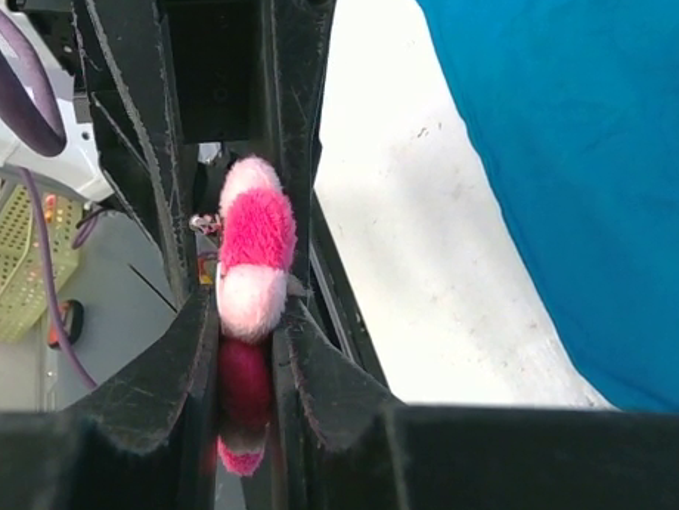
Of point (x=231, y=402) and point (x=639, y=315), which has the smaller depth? point (x=231, y=402)
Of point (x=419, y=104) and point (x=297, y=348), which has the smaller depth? point (x=297, y=348)
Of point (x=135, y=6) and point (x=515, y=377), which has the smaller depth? point (x=135, y=6)
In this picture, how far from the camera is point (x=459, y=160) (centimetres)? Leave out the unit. 43.8
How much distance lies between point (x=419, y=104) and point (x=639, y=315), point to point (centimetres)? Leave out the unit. 22.2
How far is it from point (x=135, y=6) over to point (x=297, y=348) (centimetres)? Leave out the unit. 9.4
